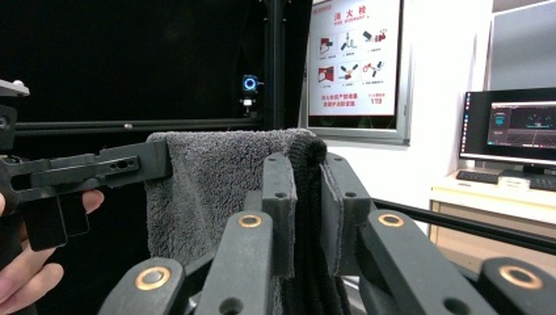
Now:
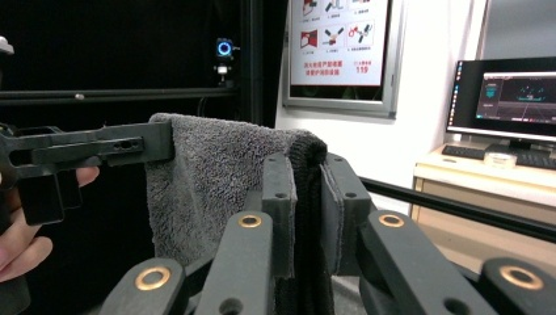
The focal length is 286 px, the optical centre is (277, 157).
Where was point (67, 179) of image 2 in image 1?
moved
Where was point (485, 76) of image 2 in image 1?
[493, 106]
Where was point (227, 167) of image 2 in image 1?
moved
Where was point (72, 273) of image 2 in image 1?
[106, 290]
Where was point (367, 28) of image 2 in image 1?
[380, 64]
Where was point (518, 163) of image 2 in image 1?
[532, 186]
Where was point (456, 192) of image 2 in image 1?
[473, 214]
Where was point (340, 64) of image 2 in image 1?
[355, 97]
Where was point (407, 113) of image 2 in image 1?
[420, 140]
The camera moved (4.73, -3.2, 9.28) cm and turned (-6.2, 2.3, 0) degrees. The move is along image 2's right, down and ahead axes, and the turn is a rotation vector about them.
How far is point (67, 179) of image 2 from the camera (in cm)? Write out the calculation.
Same point in image 1: it moved, so can't triangulate
Estimated depth ≈ 18.3 cm
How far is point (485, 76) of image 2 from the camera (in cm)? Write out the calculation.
Same point in image 1: (493, 106)
Lens distortion: small
With the camera's turn undone = (493, 106) rotated by (6.2, -2.3, 0) degrees = (481, 75)
Disparity in x = 481 − 485 = -4 px, too small to triangulate
Estimated depth ≈ 131.8 cm
